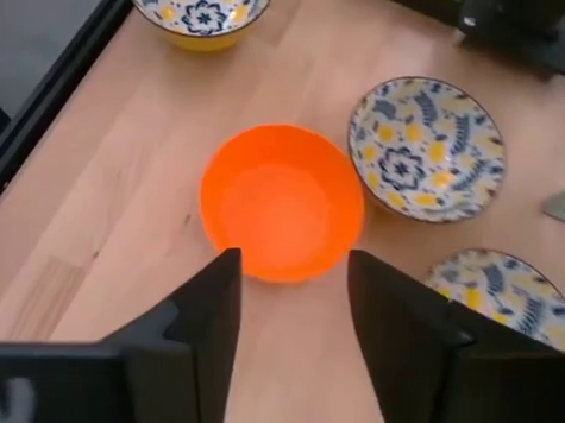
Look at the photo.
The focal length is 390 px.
Pixel (x=381, y=19) — depth?
1) 72.2 cm
2) 39.7 cm
3) 21.8 cm
4) 131.3 cm
2)
From this vantage point, how far off is the single orange mini bowl near (x=282, y=218)?
1) 50.3 cm
2) 31.7 cm
3) 79.9 cm
2)
please estimate depth for pixel (x=68, y=122)
1) 32.3 cm
2) 22.9 cm
1)
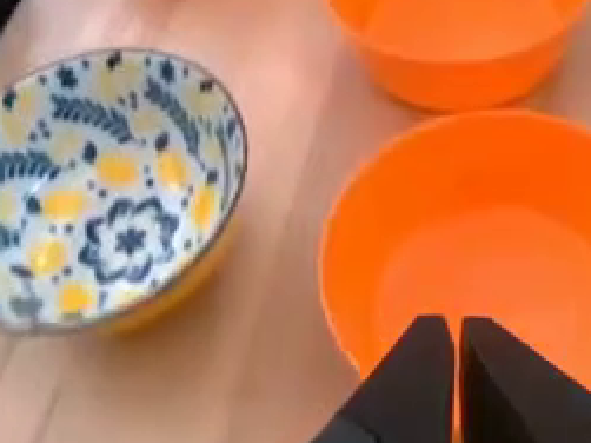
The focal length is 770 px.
Pixel (x=125, y=408) — depth?
1) 29.2 cm
2) 13.6 cm
3) 135.6 cm
4) 63.0 cm
1)
From this vantage point, how far off is the orange bowl near (x=502, y=262)?
1) 59.2 cm
2) 28.6 cm
2)
please estimate depth for pixel (x=107, y=293)
1) 7.0 cm
2) 14.6 cm
3) 30.4 cm
3)
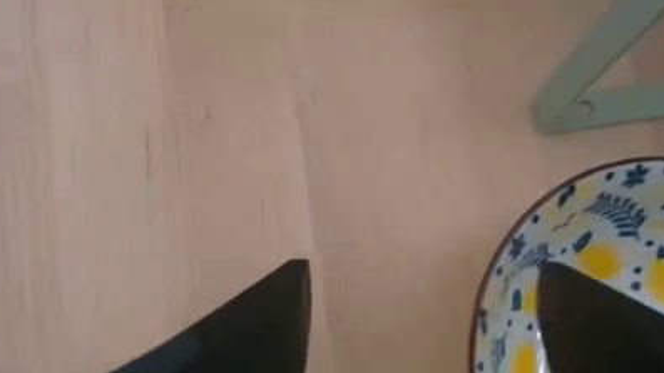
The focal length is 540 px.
Pixel (x=248, y=19) — depth?
1) 14.7 cm
2) 22.9 cm
2)
From this vantage point, how far off is pixel (x=388, y=310)?
1) 19.9 cm
2) 4.5 cm
3) 41.9 cm
4) 9.4 cm
1)
please estimate depth for pixel (x=288, y=193)
1) 35.5 cm
2) 21.0 cm
3) 60.0 cm
2)
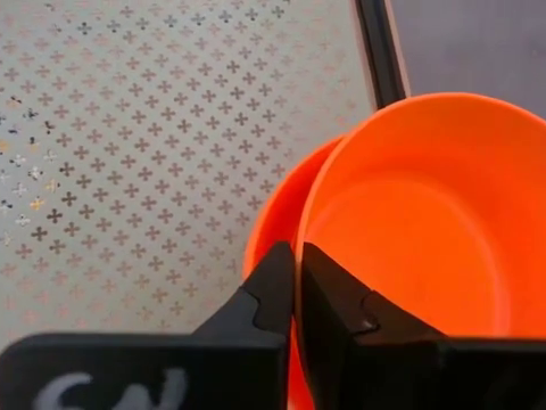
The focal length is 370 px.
The top orange bowl near (x=429, y=238) — depth?
1) 45.3 cm
2) 22.3 cm
3) 31.8 cm
4) 15.7 cm
4)
From this vantage point, how far off is pixel (x=132, y=66)?
1) 12.9 cm
2) 20.1 cm
2)
please estimate depth for pixel (x=76, y=302)
1) 17.8 cm
2) 11.4 cm
1)
